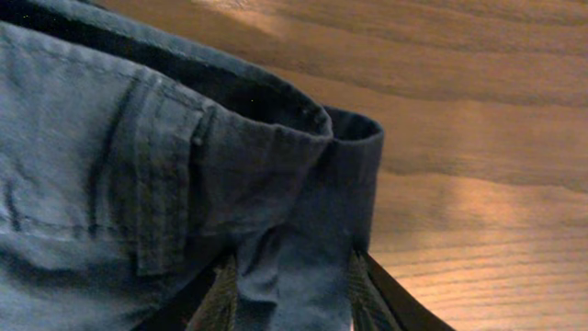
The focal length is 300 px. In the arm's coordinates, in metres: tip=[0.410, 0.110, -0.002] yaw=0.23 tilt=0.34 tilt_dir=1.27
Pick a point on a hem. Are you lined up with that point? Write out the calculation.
Hem: at (303, 230)
Going straight down, the gripper lands at: (287, 265)
Offset right in the image ≈ 0.005 m
Offset up in the image ≈ 0.013 m
Image right, in the arm's axes = (cos(yaw), sin(yaw)) = (cos(0.23), sin(0.23)) = (0.974, 0.228)
Image up, in the arm's axes = (-sin(yaw), cos(yaw)) = (-0.228, 0.974)
Move = offset right · image right + offset up · image up = 0.005 · (0.974, 0.228) + 0.013 · (-0.228, 0.974) = (0.002, 0.014) m
Target = tip + move = (0.410, 0.110) + (0.002, 0.014) = (0.412, 0.124) m
Length of the move = √(0.002² + 0.014²) = 0.014 m
Lined up (within 0.02 m)? 0.014 < 0.02, so yes
